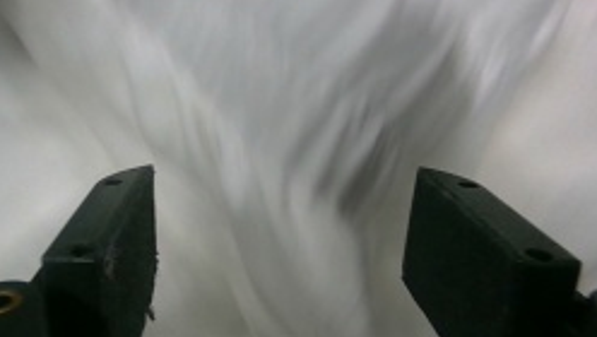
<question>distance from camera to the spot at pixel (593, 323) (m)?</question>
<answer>0.068 m.</answer>
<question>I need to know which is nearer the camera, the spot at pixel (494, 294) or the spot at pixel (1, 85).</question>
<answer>Should be the spot at pixel (494, 294).</answer>
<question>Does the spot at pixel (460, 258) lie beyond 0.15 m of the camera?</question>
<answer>Nope.</answer>
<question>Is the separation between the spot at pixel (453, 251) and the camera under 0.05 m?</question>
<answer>Nope.</answer>
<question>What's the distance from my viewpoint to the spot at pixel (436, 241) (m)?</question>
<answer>The spot at pixel (436, 241) sits about 0.095 m away.</answer>
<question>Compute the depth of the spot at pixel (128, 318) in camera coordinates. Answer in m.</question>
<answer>The depth is 0.080 m.</answer>
